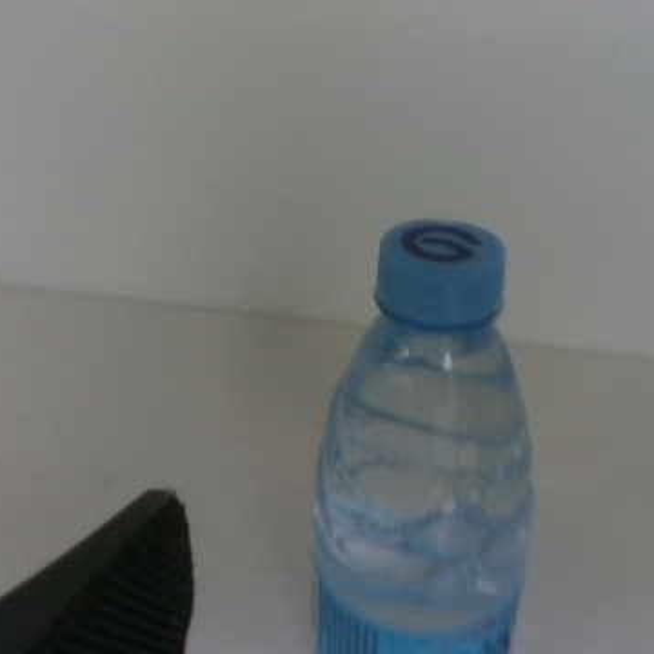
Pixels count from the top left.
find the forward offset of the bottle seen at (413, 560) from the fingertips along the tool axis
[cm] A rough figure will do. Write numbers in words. ten centimetres
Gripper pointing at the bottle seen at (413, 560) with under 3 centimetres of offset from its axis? no
